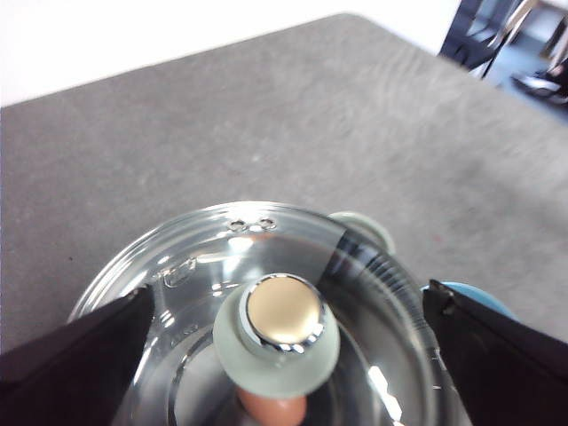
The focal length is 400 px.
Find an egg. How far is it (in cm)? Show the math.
Position in the image: (269, 412)
Opposite edges: (243, 405), (305, 413)
Size in pixels = √((305 - 243)² + (413 - 405)²) = 63 px
Physical size ≈ 4.6 cm
Depth = focal length × physical size / size in pixels = 400 × 4.6 / 63 = 29.2 cm
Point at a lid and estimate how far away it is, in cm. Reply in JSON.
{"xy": [204, 256], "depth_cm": 30.9}
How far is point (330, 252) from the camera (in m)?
0.326
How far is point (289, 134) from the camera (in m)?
0.617
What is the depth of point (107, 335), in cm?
10.1
